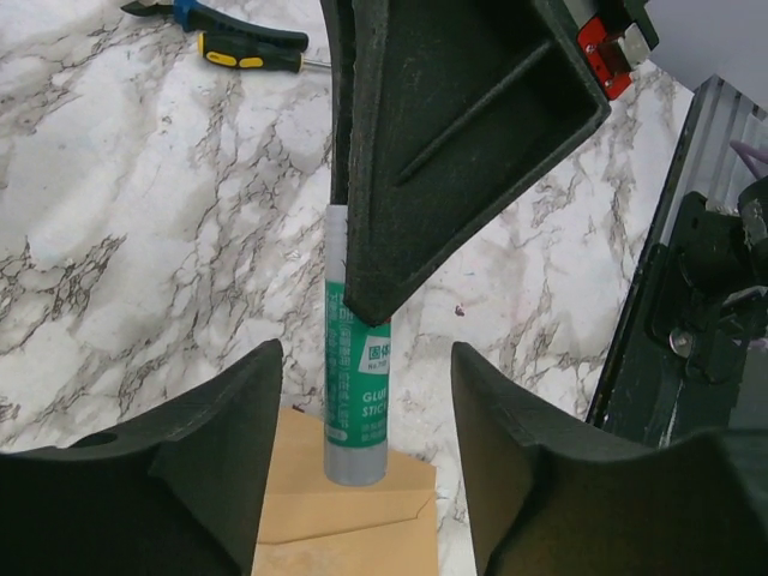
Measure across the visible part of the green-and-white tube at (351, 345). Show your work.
Physical span ≈ 1.8 cm
Edges: (326, 345), (389, 345)
Span in pixels = 389 − 326 = 63 px
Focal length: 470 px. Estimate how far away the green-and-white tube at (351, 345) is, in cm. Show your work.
Distance from the camera = focal length × physical span / span in pixels = 470 × 1.8 / 63 = 13.4 cm
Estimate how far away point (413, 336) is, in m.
0.371
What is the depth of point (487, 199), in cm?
12.6
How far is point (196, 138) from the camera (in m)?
0.368
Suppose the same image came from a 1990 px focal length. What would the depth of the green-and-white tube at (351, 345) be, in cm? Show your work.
Distance from the camera = focal length × physical span / span in pixels = 1990 × 1.8 / 63 = 56.9 cm
